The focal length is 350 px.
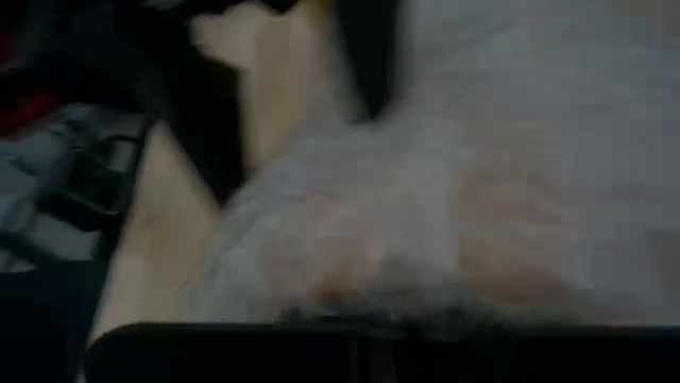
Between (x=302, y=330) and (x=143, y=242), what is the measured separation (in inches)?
10.62

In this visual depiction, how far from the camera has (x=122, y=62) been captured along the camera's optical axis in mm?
129

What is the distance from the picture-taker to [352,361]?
0.035 meters

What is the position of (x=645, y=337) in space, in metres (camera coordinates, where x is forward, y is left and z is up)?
(0.034, -0.030, -0.014)

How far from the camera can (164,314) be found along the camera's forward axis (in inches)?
8.00

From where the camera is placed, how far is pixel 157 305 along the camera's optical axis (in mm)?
210

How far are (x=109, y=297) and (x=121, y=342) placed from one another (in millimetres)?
250

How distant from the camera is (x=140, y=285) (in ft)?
0.753

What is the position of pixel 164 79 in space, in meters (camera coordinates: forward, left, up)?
(0.127, 0.065, 0.042)

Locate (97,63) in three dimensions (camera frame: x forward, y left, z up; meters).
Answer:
(0.132, 0.094, 0.050)

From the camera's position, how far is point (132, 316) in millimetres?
214

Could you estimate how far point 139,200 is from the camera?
302 mm

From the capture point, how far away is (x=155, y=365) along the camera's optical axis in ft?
0.117

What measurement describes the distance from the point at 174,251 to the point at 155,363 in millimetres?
224

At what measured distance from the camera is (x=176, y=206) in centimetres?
27.1
